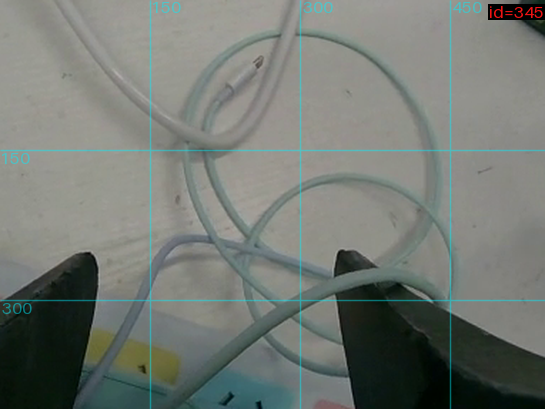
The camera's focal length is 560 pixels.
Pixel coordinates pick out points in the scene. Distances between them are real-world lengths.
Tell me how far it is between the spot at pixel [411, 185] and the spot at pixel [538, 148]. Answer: 8.7 centimeters
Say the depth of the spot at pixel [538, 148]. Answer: 30.5 centimeters
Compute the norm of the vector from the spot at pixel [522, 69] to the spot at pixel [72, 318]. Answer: 28.7 centimeters
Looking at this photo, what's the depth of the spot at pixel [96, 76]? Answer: 23.1 centimeters
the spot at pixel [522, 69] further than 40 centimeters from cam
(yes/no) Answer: no
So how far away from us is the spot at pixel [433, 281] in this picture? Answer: 26.2 centimeters
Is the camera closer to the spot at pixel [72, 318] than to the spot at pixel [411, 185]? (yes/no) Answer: yes
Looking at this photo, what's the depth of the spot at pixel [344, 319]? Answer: 13.9 centimeters
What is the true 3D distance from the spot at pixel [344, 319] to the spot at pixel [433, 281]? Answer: 13.5 centimeters
